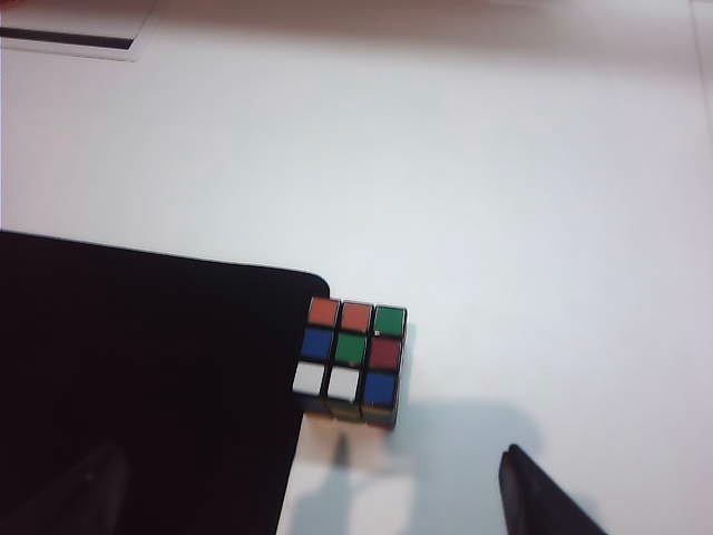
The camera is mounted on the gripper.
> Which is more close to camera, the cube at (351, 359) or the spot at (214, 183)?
cube at (351, 359)
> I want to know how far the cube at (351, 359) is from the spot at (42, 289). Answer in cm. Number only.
24.4
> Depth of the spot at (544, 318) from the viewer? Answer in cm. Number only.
34.0
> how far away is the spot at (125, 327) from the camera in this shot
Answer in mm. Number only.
348
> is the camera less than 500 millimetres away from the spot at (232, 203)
Yes
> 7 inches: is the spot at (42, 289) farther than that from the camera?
Yes
